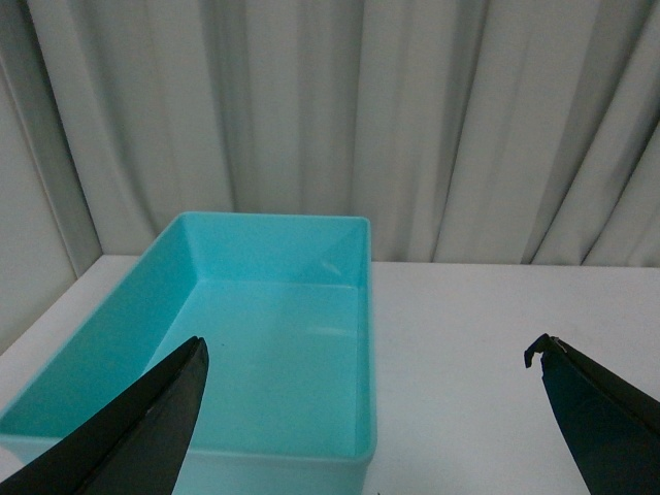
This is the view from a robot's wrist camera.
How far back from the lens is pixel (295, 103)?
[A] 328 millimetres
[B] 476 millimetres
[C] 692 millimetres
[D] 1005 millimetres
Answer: [B]
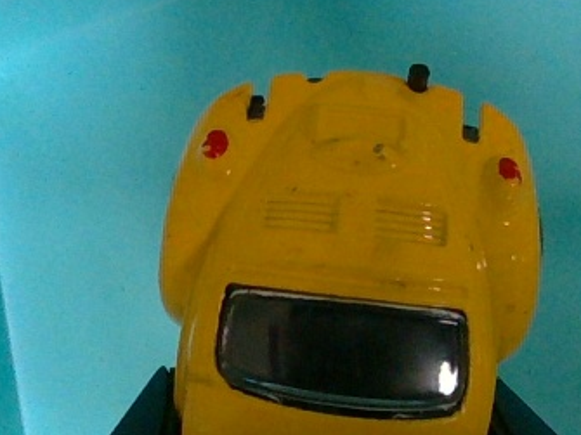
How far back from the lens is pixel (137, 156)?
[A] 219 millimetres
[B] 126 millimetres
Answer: [A]
